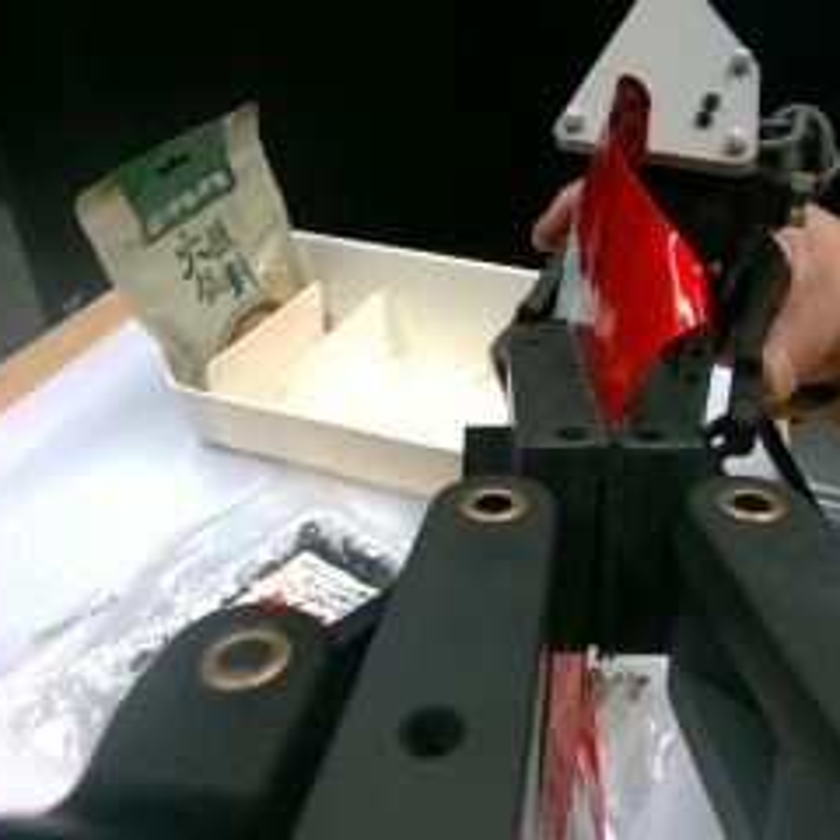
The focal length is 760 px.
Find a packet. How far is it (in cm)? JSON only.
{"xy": [183, 215], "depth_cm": 43.9}
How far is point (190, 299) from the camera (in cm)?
45.7
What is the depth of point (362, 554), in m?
0.40
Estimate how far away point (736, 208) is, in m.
0.24
